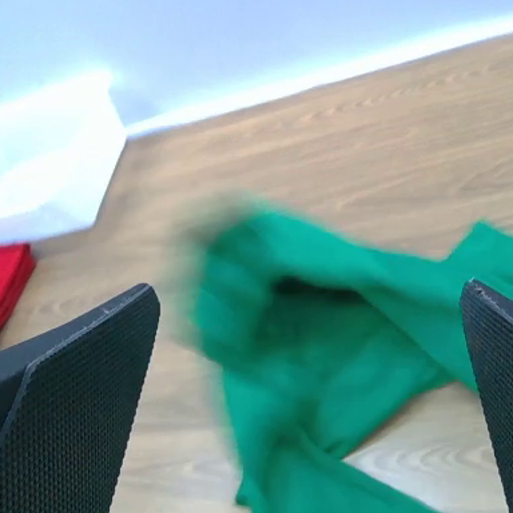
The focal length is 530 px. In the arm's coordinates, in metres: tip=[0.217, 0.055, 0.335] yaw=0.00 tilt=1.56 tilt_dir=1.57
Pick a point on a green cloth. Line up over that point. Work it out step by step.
Green cloth: pixel (325, 329)
Going straight down, the gripper lands at: (483, 510)
Offset right in the image ~ -0.121 m
Offset up in the image ~ 0.170 m
Image right, in the arm's axes = (cos(yaw), sin(yaw)) = (cos(0.00), sin(0.00)) = (1.000, 0.000)
Image up, in the arm's axes = (-sin(yaw), cos(yaw)) = (0.000, 1.000)
Move = offset right * image right + offset up * image up = -0.121 * (1.000, 0.000) + 0.170 * (0.000, 1.000) = (-0.121, 0.170) m
New position = tip + move = (0.217, 0.055) + (-0.121, 0.170) = (0.096, 0.225) m
Distance to move = sqrt((-0.121)**2 + 0.170**2) = 0.209 m
Lined up before the move (within 0.02 m)? 0.209 >= 0.02, so no
